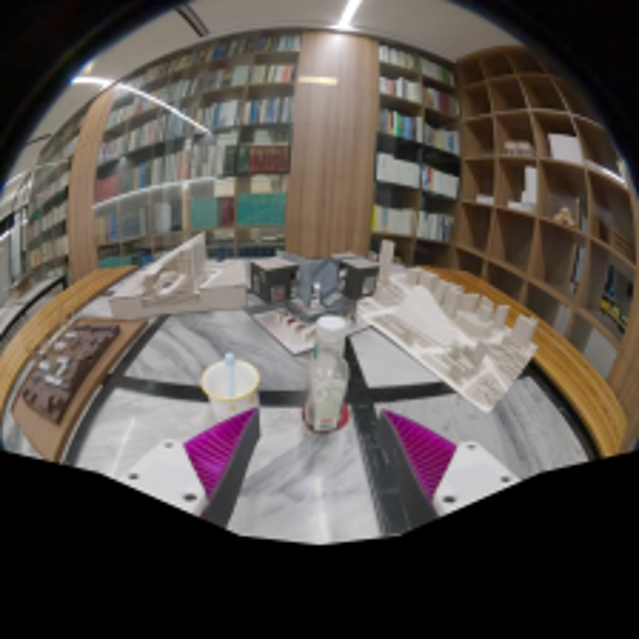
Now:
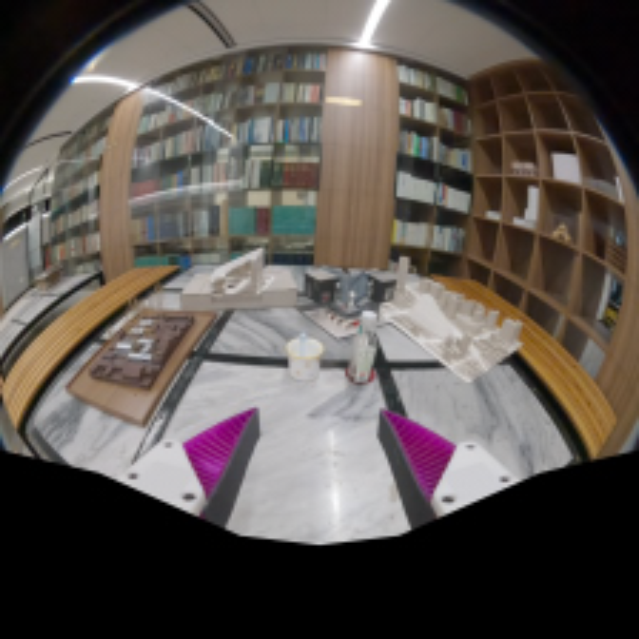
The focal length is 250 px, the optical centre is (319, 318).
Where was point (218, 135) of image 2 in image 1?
[182, 123]
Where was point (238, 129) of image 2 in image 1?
[203, 115]
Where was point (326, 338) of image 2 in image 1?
[279, 352]
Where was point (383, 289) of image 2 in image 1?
[361, 280]
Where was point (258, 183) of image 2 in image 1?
[221, 170]
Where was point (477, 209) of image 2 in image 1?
[466, 194]
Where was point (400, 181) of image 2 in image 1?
[381, 163]
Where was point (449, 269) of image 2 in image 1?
[436, 260]
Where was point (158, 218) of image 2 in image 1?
[120, 215]
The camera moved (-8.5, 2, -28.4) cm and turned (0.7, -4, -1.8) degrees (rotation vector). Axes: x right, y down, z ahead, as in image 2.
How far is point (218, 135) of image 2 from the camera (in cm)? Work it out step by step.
Same point in image 1: (182, 123)
Lens distortion: too large to triangulate
Depth: about 185.9 cm
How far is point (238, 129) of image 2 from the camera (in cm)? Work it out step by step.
Same point in image 1: (203, 115)
Lens distortion: too large to triangulate
Depth: about 185.3 cm
